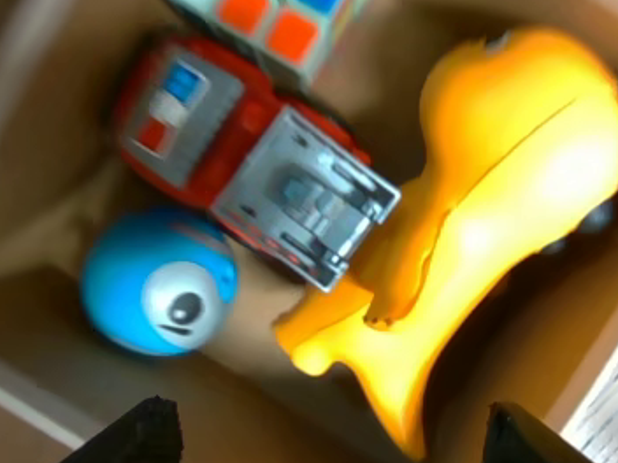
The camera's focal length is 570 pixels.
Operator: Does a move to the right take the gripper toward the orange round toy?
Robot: yes
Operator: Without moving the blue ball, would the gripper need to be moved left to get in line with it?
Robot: yes
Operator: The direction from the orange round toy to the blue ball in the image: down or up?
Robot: down
